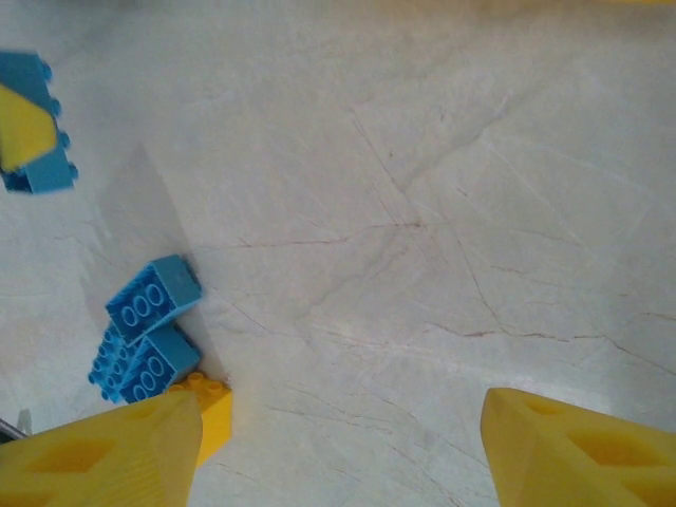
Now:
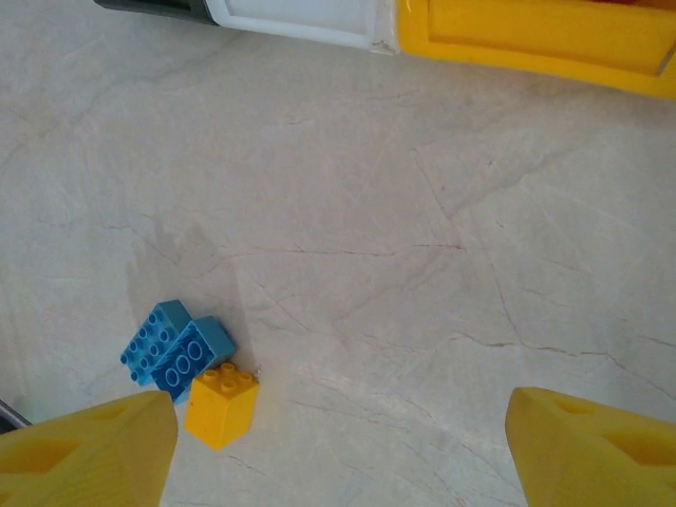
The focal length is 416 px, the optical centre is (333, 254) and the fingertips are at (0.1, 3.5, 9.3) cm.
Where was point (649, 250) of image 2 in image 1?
[650, 207]
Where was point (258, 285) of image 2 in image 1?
[210, 287]
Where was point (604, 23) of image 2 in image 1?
out of view
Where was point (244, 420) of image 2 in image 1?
[224, 428]
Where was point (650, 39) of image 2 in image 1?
out of view
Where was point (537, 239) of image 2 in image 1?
[509, 206]
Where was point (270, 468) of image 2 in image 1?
[259, 474]
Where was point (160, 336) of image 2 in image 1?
[119, 353]
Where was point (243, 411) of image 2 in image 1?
[221, 419]
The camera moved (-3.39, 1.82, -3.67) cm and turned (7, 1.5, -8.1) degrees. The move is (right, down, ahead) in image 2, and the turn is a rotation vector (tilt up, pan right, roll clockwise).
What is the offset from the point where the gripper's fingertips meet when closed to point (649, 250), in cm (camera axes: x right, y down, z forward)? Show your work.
In image 1: (650, 207)
Lens distortion: small
Corrected for the turn = (650, 207) rotated by (-7, -1.5, 8.1) degrees = (633, 302)
Disparity in y = 302 - 250 = 52 px
Pixels from centre = 302 - 254 = 48 px
Depth = (focal length * move down - pixels from centre * move ahead) / disparity = (416 * 1.82 - 48 * (-3.67)) / 52 = (757.12 - (-176.16)) / 52 = 933.28 / 52 = 17.9 cm
Right of the camera ~ 13.8 cm
Down from the camera ~ -0.2 cm
From the fingertips = (right, down, depth) - fingertips = (13.8, -0.2, 17.9) - (0.1, 3.5, 9.3) = (13.7, -3.7, 8.6) cm
Between the fingers? no
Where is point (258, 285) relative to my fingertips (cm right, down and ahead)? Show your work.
In image 1: (210, 287)
Lens distortion: small
Corrected for the turn = (210, 287) rotated by (-7, -1.5, 8.1) degrees = (189, 320)
Disparity in x = 189 - 258 = -69 px
Pixels from centre = 189 - 333 = -144 px
Depth = (focal length * move right - pixels from centre * move ahead) / disparity = (416 * (-3.39) - (-144) * (-3.67)) / (-69) = (-1410.24 - 528.48) / (-69) = -1938.72 / (-69) = 28.1 cm
Right of the camera = (x - centre x) * depth / focal length = (258 - 333) * 28.1 / 416 = -5.1 cm
Down from the camera = (y - centre y) * depth / focal length = (285 - 254) * 28.1 / 416 = 2.1 cm
From the fingertips = (right, down, depth) - fingertips = (-5.1, 2.1, 28.1) - (0.1, 3.5, 9.3) = (-5.2, -1.4, 18.8) cm
Between the fingers? no
